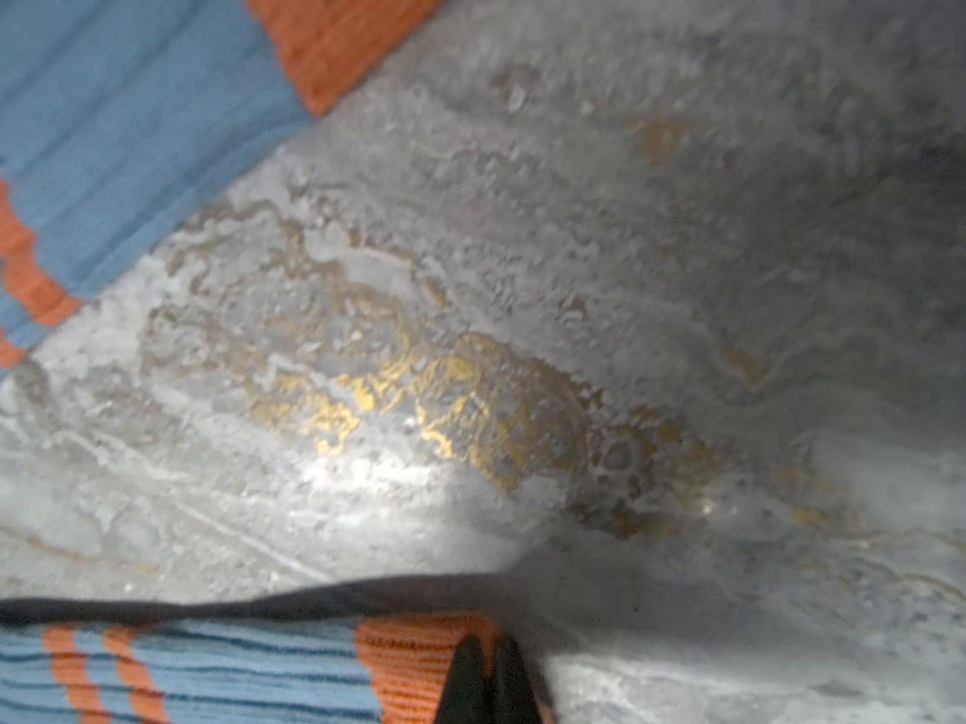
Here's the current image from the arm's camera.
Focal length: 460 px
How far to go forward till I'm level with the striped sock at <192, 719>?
1.1 cm
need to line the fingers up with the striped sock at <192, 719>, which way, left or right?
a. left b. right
a.
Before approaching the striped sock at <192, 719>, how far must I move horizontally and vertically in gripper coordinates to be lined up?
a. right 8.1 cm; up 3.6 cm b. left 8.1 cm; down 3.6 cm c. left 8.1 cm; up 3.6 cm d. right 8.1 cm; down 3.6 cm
b.
